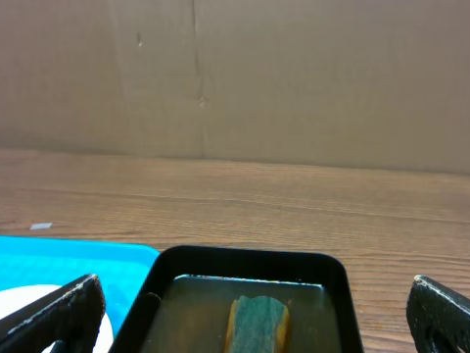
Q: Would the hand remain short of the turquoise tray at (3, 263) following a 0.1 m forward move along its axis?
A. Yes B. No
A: A.
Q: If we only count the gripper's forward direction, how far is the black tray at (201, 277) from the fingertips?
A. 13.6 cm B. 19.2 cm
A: B.
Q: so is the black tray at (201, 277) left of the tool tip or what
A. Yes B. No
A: A.
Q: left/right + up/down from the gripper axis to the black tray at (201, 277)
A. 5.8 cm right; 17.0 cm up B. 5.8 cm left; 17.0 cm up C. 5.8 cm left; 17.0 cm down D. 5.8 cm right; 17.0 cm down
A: C.
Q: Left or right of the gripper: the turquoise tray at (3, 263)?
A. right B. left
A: B.
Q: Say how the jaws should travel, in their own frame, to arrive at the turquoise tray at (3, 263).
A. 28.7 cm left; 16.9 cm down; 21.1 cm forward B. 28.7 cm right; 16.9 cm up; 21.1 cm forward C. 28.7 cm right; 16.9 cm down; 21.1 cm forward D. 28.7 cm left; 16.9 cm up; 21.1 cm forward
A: A.
